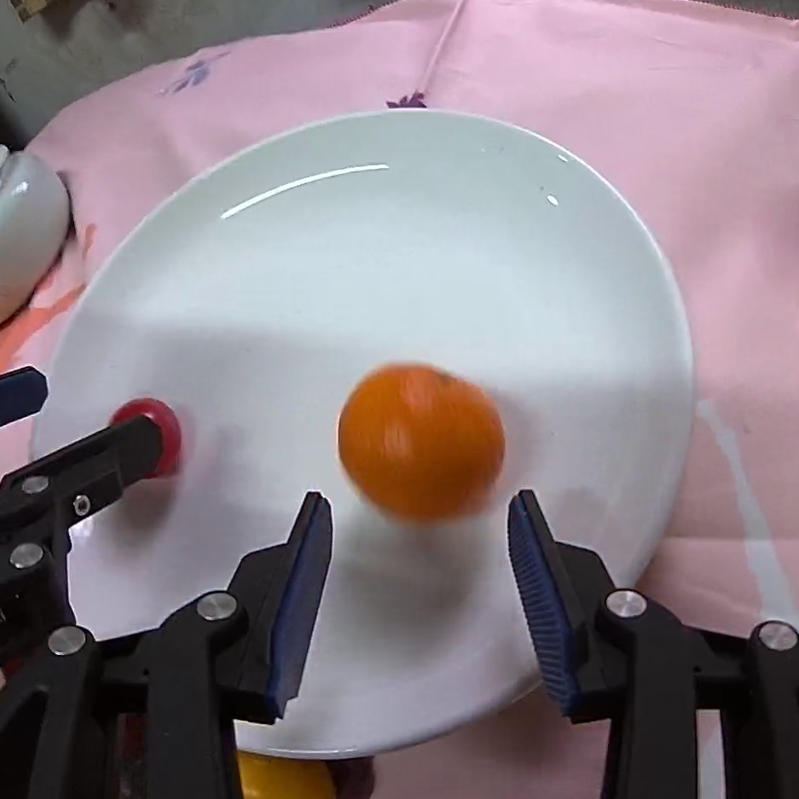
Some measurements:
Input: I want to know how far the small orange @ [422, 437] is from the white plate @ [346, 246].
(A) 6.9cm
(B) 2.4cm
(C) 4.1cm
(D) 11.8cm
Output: (D)
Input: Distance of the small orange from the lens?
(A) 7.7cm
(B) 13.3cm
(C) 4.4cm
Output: (B)
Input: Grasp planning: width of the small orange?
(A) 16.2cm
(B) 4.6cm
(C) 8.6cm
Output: (B)
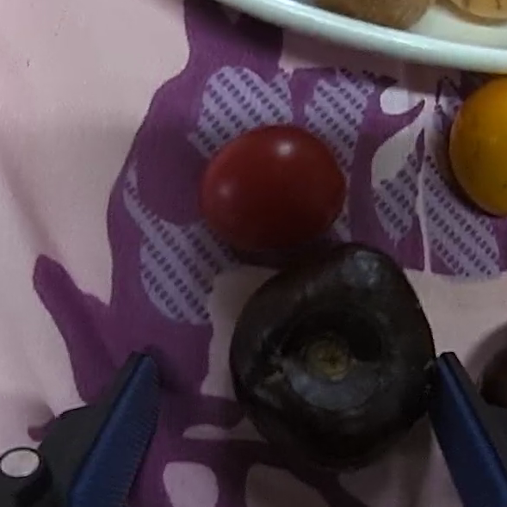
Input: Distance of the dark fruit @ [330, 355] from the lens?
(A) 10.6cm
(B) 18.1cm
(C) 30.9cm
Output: (A)
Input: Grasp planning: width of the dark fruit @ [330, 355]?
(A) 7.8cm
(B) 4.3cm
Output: (B)
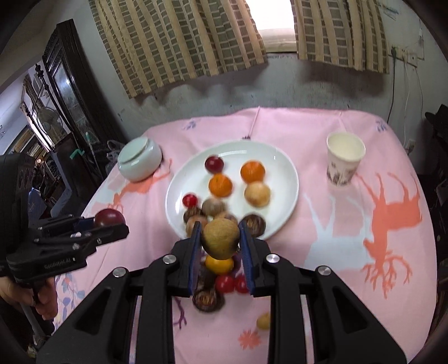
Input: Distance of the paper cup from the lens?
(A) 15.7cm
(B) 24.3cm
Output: (B)
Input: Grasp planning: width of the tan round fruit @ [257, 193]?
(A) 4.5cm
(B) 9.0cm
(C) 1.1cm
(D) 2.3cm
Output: (A)
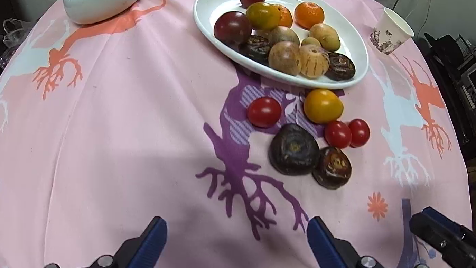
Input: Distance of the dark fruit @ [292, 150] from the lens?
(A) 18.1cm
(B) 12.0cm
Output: (A)
